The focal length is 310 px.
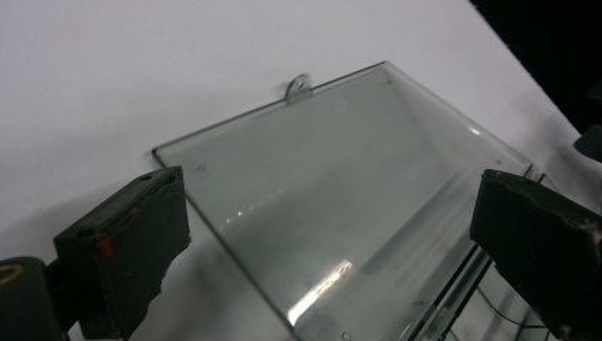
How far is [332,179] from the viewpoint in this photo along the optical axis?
0.579 feet

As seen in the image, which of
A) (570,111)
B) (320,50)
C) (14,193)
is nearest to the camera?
(14,193)

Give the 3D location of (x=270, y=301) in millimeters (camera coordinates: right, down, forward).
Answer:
(-13, 57, 135)

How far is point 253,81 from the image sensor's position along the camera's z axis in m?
0.182

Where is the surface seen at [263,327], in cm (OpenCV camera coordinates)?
(-1.6, 6.6, 12.9)

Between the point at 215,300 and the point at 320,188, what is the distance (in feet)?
0.253

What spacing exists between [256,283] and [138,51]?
13.1 centimetres

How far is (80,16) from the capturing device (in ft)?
0.503

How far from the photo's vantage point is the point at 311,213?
0.162 meters

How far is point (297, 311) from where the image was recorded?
138 millimetres

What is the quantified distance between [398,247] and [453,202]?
0.215 feet

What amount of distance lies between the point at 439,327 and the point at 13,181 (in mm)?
204

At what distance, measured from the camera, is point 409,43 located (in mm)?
275

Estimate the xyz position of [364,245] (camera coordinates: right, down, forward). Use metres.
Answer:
(0.034, 0.040, 0.167)

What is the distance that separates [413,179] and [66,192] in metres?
0.187

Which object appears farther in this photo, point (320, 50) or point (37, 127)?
point (320, 50)

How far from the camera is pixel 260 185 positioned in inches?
6.14

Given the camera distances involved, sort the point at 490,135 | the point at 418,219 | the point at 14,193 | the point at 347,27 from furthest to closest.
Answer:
the point at 490,135 → the point at 347,27 → the point at 418,219 → the point at 14,193

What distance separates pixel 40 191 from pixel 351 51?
0.206 m

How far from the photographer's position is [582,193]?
0.966 feet

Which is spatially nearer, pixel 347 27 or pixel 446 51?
pixel 347 27

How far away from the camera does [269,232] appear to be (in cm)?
14.8
